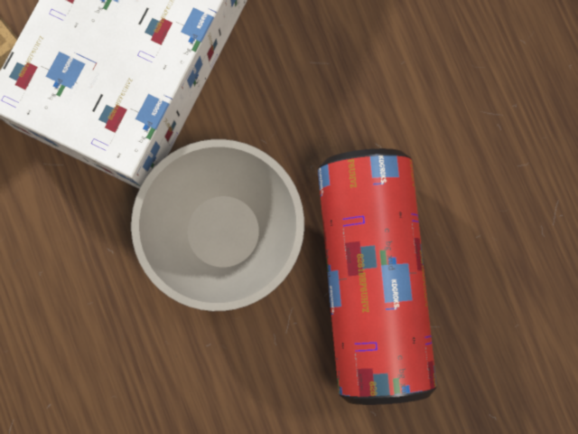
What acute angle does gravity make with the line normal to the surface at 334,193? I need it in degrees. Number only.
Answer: 50
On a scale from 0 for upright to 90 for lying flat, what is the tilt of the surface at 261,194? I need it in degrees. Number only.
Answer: 33
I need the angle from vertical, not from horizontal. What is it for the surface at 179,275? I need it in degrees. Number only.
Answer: 30
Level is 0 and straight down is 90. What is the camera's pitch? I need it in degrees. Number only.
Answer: 83
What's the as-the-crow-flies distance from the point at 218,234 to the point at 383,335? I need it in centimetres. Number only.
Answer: 12
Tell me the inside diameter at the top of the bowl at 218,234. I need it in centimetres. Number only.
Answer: 9
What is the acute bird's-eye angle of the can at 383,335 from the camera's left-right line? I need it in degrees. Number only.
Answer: 85
